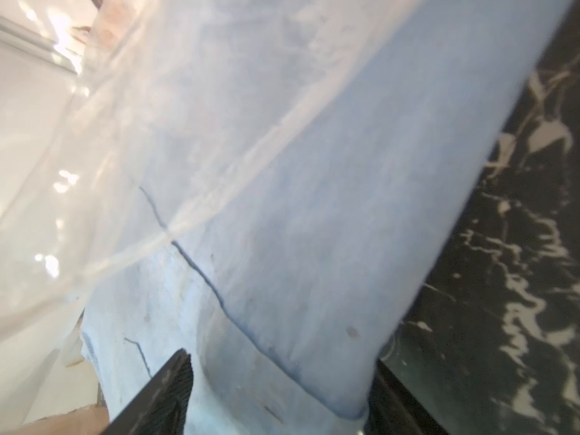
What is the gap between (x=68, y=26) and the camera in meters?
0.426

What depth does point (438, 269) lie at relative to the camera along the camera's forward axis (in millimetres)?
101

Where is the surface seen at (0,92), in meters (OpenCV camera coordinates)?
(-0.505, -0.203, 0.393)

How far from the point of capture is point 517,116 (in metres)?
0.092

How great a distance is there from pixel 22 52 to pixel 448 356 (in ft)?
2.379

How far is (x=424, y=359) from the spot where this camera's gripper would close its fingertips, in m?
0.059

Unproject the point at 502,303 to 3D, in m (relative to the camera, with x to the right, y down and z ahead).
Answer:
(0.073, 0.028, 0.088)

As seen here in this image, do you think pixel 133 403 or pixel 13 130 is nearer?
pixel 133 403

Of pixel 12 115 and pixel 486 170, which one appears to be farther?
pixel 12 115

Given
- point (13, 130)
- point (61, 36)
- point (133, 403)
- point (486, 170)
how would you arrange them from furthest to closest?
point (61, 36)
point (13, 130)
point (486, 170)
point (133, 403)

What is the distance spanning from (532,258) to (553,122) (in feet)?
0.139

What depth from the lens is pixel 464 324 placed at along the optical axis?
94 mm

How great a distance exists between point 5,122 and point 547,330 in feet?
2.235

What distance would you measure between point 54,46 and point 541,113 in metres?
0.706

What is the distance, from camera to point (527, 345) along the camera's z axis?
8.3cm

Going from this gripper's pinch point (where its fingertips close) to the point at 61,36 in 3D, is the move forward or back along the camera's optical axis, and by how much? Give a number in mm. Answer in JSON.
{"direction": "forward", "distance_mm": 346}

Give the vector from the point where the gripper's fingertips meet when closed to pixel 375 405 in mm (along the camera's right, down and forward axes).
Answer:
(34, 8, -10)

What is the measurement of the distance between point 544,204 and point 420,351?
0.212ft

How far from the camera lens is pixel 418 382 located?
10.0 cm

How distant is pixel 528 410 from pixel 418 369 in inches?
1.21

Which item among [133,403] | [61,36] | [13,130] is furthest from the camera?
[61,36]

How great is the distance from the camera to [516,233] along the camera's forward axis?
0.088 meters

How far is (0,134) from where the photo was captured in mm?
385

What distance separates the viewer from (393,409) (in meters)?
0.076

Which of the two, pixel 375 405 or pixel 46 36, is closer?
pixel 375 405

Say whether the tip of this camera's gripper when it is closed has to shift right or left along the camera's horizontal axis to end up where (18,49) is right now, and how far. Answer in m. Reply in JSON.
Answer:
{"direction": "left", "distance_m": 0.493}

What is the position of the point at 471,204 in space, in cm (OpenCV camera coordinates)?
(6.8, -0.4, 9.7)
